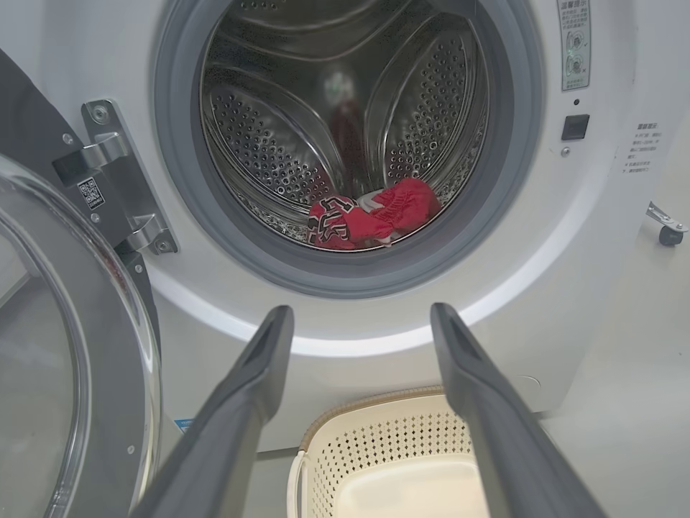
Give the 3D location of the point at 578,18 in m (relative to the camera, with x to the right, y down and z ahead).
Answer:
(0.173, -0.179, 0.246)

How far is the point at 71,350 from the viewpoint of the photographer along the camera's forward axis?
0.22 metres

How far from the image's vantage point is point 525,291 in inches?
14.69

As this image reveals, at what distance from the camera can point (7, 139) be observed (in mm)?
188

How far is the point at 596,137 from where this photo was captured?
0.30 m

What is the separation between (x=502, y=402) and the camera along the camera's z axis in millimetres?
66

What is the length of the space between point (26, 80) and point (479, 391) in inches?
11.12

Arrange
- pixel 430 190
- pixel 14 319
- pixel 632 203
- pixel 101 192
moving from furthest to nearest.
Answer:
1. pixel 430 190
2. pixel 632 203
3. pixel 101 192
4. pixel 14 319

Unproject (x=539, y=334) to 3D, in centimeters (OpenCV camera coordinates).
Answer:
(23.2, 9.2, 41.6)

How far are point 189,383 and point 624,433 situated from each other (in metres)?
0.62

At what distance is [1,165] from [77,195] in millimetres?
107

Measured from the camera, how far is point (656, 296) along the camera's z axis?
74.2 cm

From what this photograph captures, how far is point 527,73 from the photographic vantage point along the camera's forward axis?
0.26 m

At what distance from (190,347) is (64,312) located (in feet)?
0.61

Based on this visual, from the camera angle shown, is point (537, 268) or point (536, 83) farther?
point (537, 268)

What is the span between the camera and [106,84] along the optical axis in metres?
0.25

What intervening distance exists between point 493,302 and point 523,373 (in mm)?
142

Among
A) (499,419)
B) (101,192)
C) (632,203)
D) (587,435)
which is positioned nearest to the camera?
(499,419)

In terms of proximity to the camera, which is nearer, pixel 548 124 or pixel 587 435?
pixel 548 124

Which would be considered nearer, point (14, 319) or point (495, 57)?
point (14, 319)

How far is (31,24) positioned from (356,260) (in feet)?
1.06

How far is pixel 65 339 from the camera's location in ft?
0.70

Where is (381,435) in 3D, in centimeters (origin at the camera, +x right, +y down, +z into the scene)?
(4.8, 23.6, 47.0)
